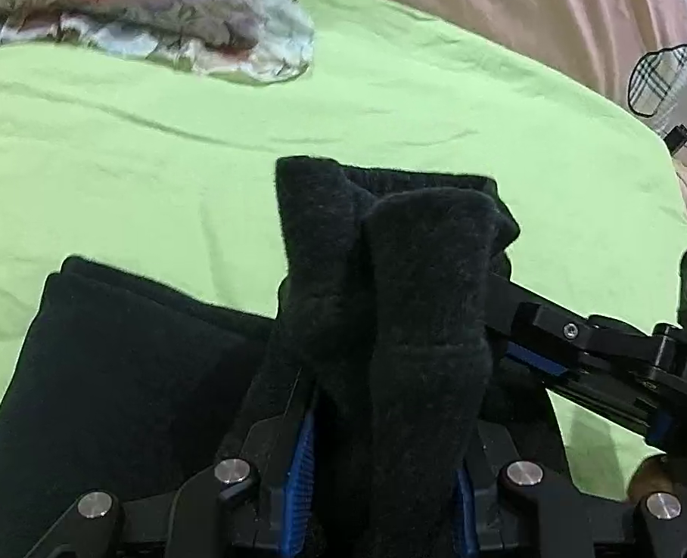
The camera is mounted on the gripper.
Comparing how far the spot at pixel column 588, row 163 and the spot at pixel column 67, row 69 are from the camera, the nearer is the spot at pixel column 67, row 69.
The spot at pixel column 223, row 2 lies at roughly 13 inches from the camera.
Taking depth into account, the spot at pixel column 67, row 69 and the spot at pixel column 424, row 488 are 15 inches apart.
The picture puts the spot at pixel column 424, row 488 at a depth of 3 inches.
The depth at the spot at pixel column 531, row 253 is 14 inches.
The camera is separated from the spot at pixel column 83, row 383 by 6 inches.
The range from the camera to the spot at pixel column 200, row 274 is 10 inches.
As the crow flies, the spot at pixel column 83, row 383 to the spot at pixel column 531, row 253 is 13 inches.
